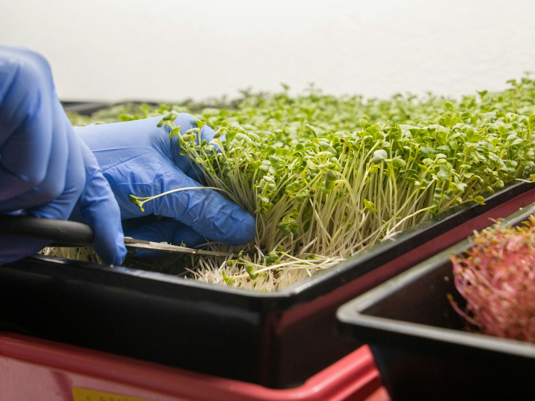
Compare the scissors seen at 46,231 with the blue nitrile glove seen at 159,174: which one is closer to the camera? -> the scissors
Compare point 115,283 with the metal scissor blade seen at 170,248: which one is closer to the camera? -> point 115,283
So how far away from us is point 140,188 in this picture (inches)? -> 15.8in
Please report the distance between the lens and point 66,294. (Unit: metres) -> 0.346m
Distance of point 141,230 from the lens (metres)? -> 0.434m
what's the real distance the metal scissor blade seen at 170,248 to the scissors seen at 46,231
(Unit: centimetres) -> 9.2cm
